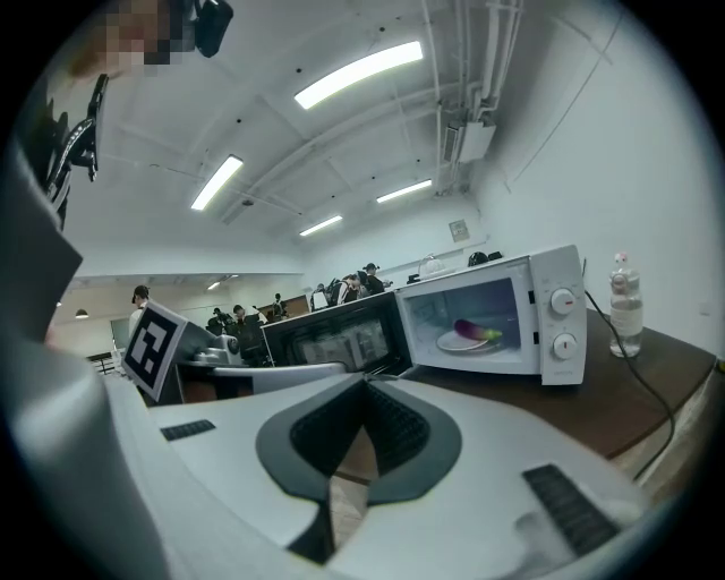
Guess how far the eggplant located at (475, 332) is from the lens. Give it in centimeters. approx. 39.5 centimeters
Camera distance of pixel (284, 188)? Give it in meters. approx. 3.096 meters
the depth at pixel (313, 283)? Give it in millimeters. approx. 5389 millimeters
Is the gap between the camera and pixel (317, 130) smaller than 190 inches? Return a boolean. true
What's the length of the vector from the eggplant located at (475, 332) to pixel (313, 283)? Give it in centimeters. approx. 535.6 centimeters
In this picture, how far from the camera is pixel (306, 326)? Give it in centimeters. approx. 35.9 centimeters
